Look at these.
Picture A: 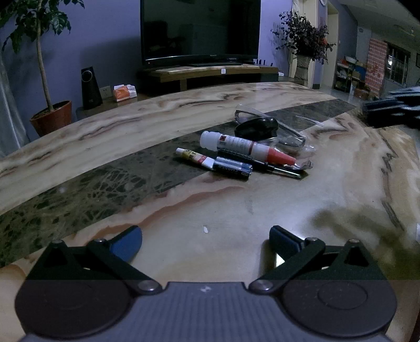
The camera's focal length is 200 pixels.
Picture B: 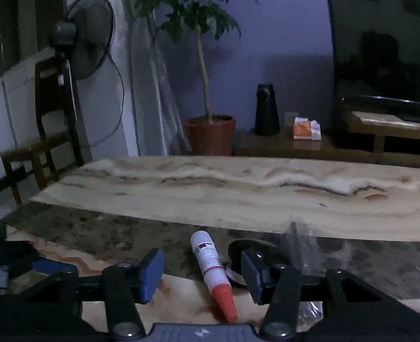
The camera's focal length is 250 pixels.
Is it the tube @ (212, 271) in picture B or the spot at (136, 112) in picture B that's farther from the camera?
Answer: The spot at (136, 112) in picture B.
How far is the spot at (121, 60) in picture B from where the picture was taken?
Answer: 115.6 centimetres.
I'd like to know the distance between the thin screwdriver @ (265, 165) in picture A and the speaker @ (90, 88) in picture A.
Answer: 112.2 centimetres.
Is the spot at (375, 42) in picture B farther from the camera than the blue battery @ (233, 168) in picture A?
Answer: Yes.
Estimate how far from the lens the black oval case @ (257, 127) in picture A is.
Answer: 25.0 centimetres.
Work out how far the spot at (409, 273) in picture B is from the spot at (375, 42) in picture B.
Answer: 108.6 centimetres.
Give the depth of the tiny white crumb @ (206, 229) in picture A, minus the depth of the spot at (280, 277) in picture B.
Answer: 8.0 centimetres.
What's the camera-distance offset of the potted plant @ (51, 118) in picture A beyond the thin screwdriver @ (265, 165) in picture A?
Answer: 44.0 centimetres.
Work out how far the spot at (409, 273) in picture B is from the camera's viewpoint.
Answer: 21.2 centimetres.
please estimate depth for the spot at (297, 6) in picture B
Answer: 116.7 centimetres.
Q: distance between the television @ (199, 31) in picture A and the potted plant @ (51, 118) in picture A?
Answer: 106.8 centimetres.
